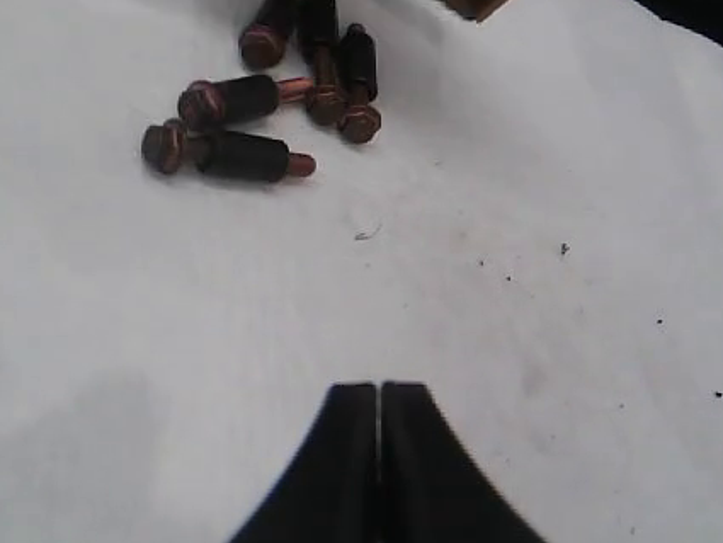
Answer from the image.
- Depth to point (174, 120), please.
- 31.6 cm.
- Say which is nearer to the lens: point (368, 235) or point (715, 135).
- Point (368, 235), by the look of it.
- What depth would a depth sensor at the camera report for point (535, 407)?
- 37.0 cm or so.
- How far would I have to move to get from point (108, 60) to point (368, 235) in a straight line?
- I get 12.5 cm.
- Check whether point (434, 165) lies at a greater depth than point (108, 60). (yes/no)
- yes
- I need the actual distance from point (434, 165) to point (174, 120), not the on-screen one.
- Straight line: 14.2 cm.
